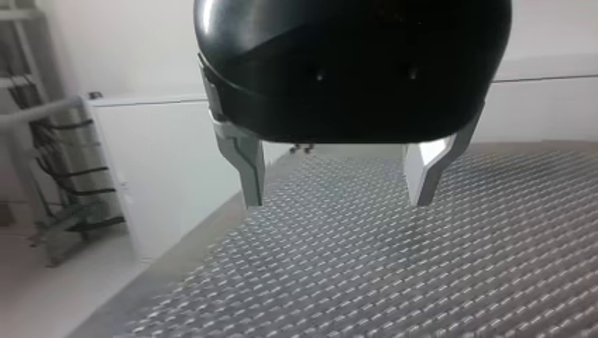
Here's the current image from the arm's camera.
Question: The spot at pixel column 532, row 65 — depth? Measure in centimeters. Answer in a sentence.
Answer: The distance between the lens and the spot at pixel column 532, row 65 is 117.0 centimeters.

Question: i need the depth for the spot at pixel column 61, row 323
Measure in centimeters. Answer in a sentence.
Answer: In this image, the depth of the spot at pixel column 61, row 323 is roughly 155.5 centimeters.

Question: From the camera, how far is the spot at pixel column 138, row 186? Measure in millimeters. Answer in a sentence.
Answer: The spot at pixel column 138, row 186 is at a depth of 1700 millimeters.

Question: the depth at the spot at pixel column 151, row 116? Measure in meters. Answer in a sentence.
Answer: The spot at pixel column 151, row 116 has a depth from the camera of 1.548 meters.

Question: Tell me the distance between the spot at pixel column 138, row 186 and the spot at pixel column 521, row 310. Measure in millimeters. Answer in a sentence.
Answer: The vector from the spot at pixel column 138, row 186 to the spot at pixel column 521, row 310 has a length of 1589 millimeters.

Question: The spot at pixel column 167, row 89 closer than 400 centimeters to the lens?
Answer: yes

